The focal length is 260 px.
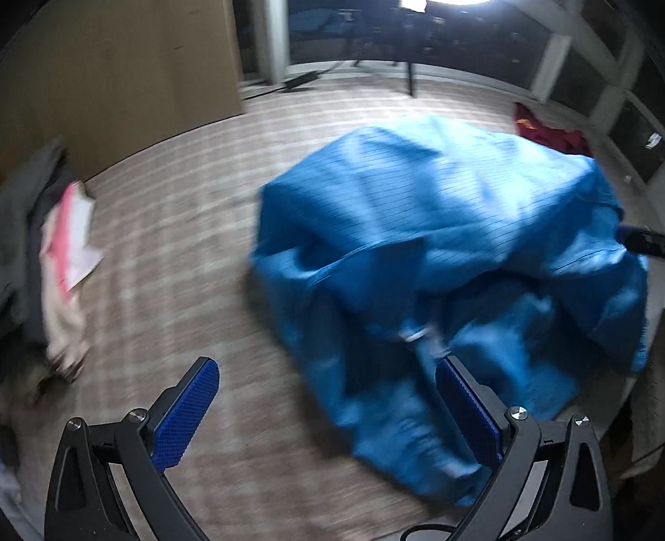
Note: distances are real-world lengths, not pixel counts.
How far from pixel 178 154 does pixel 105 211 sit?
144 mm

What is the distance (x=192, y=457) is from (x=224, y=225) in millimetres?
231

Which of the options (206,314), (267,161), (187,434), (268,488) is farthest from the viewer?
(267,161)

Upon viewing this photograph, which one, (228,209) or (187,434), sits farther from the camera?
(228,209)

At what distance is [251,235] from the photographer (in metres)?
0.256

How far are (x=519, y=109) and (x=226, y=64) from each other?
64.0cm

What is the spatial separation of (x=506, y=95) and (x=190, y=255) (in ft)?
2.898

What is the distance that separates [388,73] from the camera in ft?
1.589

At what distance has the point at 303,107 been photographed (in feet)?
1.251

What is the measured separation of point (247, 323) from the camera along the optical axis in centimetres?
21.5

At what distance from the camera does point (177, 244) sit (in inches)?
9.87

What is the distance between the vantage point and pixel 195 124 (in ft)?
1.167

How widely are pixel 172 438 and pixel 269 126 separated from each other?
40.2 cm

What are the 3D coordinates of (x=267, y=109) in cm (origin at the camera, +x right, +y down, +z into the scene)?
(-10.9, -27.6, 38.0)

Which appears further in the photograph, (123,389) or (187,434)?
(123,389)

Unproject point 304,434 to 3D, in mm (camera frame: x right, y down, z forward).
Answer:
(-21, 127, 176)

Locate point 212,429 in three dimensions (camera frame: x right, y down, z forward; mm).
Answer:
(-98, 130, 172)

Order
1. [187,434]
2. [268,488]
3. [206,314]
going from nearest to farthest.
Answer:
[187,434]
[268,488]
[206,314]

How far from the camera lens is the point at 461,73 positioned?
50.5 centimetres

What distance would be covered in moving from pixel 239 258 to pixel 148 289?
10.7 cm

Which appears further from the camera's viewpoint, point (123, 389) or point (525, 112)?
point (525, 112)

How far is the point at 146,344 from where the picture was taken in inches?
7.86

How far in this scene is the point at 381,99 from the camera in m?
0.406
